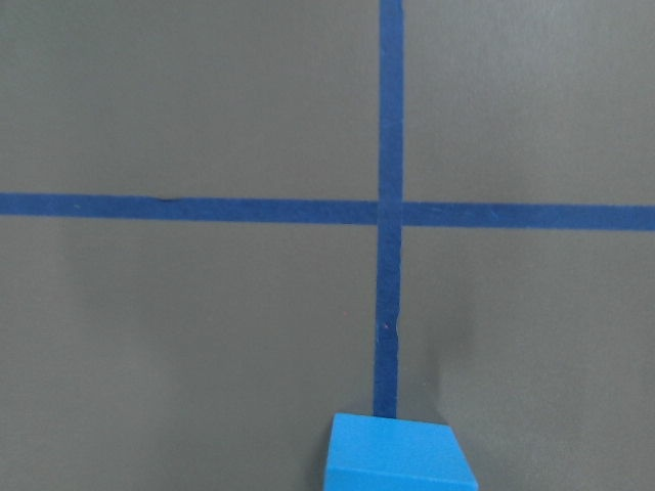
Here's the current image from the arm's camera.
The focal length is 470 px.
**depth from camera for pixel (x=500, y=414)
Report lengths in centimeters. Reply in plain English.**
In camera coordinates, pixel (x=500, y=414) has a depth of 19.4 centimeters.

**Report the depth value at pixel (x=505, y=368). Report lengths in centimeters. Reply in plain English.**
The camera is separated from pixel (x=505, y=368) by 19.3 centimeters.

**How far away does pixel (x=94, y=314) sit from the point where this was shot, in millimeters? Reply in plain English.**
From the lens, pixel (x=94, y=314) is about 210 millimeters away.

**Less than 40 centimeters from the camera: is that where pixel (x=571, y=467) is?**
yes

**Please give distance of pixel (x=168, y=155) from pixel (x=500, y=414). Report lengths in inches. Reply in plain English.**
The Euclidean distance from pixel (x=168, y=155) to pixel (x=500, y=414) measures 7.0 inches.

